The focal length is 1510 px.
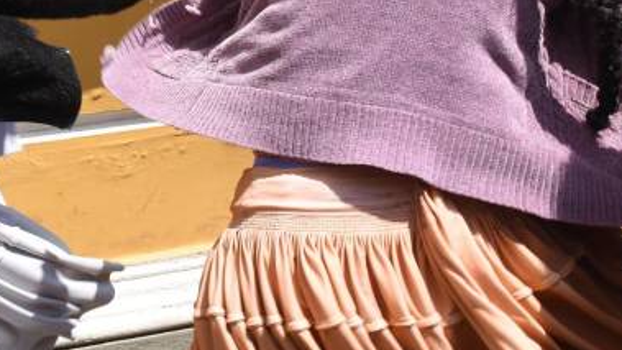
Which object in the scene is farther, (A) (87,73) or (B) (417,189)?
(A) (87,73)

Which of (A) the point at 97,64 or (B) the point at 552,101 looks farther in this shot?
(A) the point at 97,64

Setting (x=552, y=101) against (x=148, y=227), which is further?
(x=148, y=227)

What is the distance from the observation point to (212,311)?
2614 millimetres

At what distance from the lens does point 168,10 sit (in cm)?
286

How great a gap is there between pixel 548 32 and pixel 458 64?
23cm

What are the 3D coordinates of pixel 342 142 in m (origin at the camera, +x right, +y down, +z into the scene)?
(0.05, -0.05, 2.50)

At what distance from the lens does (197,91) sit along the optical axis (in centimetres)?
266

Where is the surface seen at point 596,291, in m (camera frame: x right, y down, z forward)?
(0.49, 0.20, 2.65)

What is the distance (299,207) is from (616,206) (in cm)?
53

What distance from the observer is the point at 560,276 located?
101 inches

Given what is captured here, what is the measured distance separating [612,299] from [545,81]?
407 mm

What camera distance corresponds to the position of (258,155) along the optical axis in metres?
2.67

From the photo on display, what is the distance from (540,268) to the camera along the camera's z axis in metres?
2.56

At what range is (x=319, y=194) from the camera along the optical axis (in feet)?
8.45

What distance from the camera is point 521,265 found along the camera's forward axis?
2558 mm

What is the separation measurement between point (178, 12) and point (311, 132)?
0.48m

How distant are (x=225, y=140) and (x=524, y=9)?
1.79 feet

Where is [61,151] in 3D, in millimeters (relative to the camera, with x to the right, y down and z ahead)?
(-617, -56, 3701)

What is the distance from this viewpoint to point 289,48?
2.52m

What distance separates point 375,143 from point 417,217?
0.16m
